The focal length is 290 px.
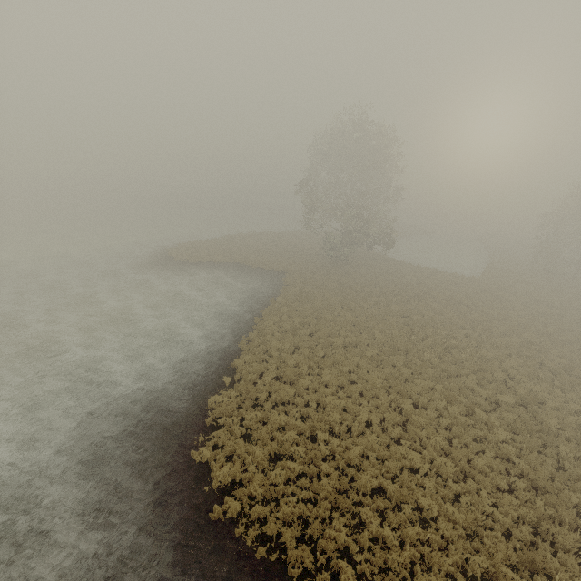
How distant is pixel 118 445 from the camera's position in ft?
38.7

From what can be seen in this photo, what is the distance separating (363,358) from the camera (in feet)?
59.6

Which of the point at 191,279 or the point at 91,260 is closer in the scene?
the point at 191,279

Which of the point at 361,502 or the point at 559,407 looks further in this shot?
the point at 559,407

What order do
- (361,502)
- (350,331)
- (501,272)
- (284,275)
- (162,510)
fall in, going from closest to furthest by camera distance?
(162,510) → (361,502) → (350,331) → (284,275) → (501,272)

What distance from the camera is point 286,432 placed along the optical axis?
12.6 m

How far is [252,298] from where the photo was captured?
26.7 meters

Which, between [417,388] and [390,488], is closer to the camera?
[390,488]

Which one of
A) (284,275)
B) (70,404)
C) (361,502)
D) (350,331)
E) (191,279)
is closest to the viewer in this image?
(361,502)

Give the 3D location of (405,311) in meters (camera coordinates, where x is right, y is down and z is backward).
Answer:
(9.80, 1.82, -24.80)

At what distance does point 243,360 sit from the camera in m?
16.8

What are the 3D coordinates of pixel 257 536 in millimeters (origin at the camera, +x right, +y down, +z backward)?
(-1038, 7694, -9102)

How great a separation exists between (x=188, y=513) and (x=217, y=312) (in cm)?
1525

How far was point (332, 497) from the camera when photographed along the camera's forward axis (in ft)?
32.0

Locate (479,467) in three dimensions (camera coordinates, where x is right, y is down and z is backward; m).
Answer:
(7.66, 7.14, -11.75)

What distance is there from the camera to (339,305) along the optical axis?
25.0 m

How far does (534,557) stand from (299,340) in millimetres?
13546

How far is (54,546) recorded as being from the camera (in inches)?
340

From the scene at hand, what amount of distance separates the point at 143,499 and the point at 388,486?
28.3ft

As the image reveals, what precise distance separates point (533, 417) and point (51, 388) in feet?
79.4
